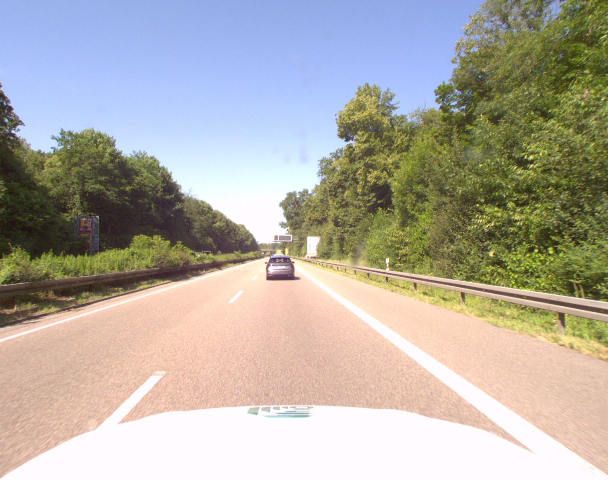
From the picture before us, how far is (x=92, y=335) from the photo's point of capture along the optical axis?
7.71 metres

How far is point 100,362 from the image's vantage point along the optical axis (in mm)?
5581

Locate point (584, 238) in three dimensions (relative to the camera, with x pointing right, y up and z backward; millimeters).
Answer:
(6997, 16, -10802)

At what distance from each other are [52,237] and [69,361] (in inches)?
1626

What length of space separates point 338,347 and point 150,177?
68601 mm

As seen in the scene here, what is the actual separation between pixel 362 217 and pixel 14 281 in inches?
1367

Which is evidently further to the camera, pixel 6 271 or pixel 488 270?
pixel 488 270

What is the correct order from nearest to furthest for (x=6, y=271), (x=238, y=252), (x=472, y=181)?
(x=6, y=271)
(x=472, y=181)
(x=238, y=252)

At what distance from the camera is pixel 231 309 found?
1138 cm

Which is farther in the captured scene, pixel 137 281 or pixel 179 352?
pixel 137 281

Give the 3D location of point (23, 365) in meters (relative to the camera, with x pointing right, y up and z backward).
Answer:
(-4.00, -1.76, -5.46)

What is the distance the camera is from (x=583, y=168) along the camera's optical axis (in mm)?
11525

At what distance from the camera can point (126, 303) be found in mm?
12983

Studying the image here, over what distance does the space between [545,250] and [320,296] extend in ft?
23.3

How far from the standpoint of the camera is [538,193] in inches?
521

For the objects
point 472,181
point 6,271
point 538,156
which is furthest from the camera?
point 472,181

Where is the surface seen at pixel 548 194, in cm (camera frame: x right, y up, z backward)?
(712, 131, -1261)

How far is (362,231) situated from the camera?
40446mm

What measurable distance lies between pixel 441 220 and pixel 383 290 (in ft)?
12.3

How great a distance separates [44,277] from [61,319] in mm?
2356

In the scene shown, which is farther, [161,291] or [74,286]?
[161,291]

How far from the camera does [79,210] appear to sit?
52.6 meters

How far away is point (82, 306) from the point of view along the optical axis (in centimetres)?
1222
